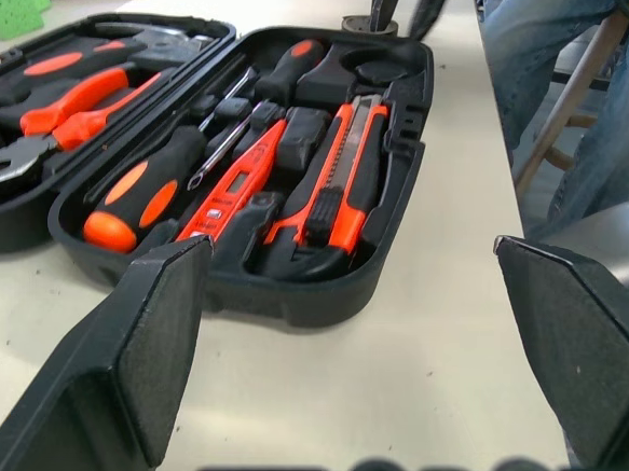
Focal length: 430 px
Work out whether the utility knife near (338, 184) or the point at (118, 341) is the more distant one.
the utility knife near (338, 184)
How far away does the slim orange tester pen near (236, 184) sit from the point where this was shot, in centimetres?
roughly 19.6 centimetres
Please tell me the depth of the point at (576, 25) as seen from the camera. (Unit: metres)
roughly 0.728 metres
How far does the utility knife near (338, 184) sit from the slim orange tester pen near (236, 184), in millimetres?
roughly 46 millimetres
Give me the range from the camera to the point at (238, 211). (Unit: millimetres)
roughly 181 millimetres
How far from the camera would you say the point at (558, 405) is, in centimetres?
roughly 7.7 centimetres
